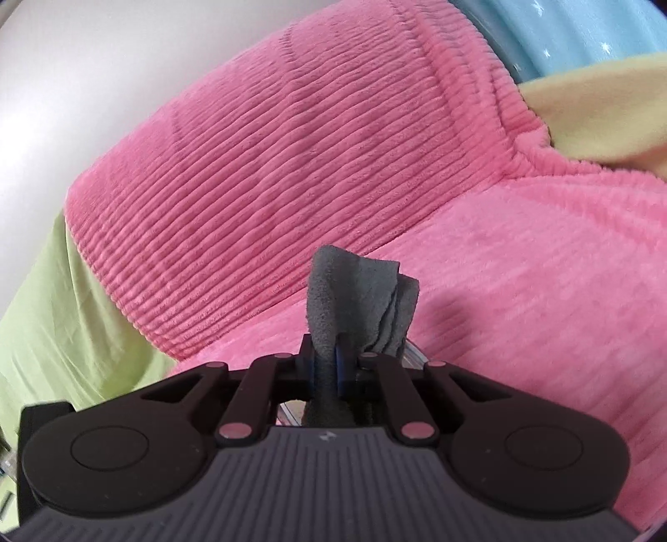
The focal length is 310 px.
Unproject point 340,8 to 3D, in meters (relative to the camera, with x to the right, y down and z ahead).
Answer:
(0.028, -0.499, 0.429)

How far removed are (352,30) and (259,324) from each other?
1.771 feet

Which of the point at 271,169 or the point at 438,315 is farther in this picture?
the point at 271,169

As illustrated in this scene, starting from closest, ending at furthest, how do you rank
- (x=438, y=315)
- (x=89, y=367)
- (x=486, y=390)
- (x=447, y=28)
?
(x=486, y=390), (x=438, y=315), (x=447, y=28), (x=89, y=367)

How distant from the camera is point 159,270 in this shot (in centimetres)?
48.8

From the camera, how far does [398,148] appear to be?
0.472 m

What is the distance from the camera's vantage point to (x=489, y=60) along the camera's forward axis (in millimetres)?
379

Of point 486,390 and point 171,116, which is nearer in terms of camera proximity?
point 486,390

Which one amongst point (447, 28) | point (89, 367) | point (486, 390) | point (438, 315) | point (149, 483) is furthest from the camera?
point (89, 367)

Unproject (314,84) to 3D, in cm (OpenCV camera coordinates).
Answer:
(-1.8, -30.4, 44.1)

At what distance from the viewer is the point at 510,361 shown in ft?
0.612

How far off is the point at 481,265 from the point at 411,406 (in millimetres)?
290

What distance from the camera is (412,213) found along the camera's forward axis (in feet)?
1.644

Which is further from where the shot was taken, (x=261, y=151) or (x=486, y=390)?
(x=261, y=151)

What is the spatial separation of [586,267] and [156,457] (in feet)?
0.997

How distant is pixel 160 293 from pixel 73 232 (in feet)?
0.786

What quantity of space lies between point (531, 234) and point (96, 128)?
3.070 feet

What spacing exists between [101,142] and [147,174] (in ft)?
1.123

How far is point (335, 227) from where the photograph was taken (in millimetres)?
499

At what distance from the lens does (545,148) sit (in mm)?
354

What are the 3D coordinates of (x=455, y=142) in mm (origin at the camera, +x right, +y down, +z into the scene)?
(220, -220, 464)

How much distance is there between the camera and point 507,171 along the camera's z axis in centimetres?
43.2

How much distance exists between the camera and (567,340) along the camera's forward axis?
16.4cm
